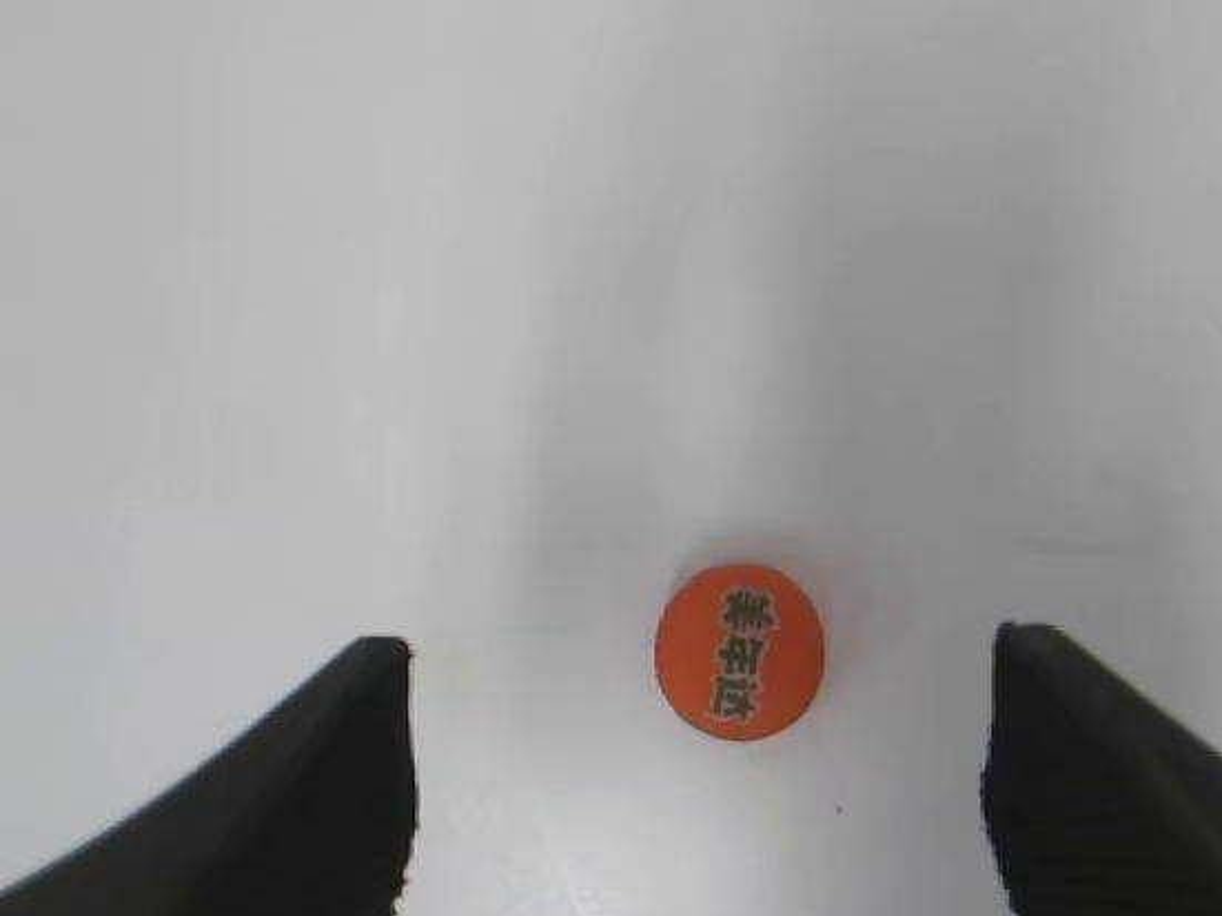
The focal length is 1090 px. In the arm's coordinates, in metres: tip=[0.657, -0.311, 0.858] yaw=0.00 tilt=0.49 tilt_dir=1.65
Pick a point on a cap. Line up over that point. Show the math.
Cap: pixel (744, 648)
Spot straight below the gripper: (712, 674)
Offset right in the picture ≈ 0.005 m
Offset up in the picture ≈ 0.004 m
Picture right, in the arm's axes = (cos(yaw), sin(yaw)) = (cos(0.00), sin(0.00)) = (1.000, 0.000)
Picture up, in the arm's axes = (-sin(yaw), cos(yaw)) = (0.000, 1.000)
Move = offset right × picture right + offset up × picture up = 0.005 × (1.000, 0.000) + 0.004 × (0.000, 1.000) = (0.005, 0.004) m
New position = tip + move = (0.657, -0.311) + (0.005, 0.004) = (0.662, -0.307) m
Distance to move = √(0.005² + 0.004²) = 0.006 m
Lined up to begin with (within 0.02 m)? 0.006 < 0.02, so yes
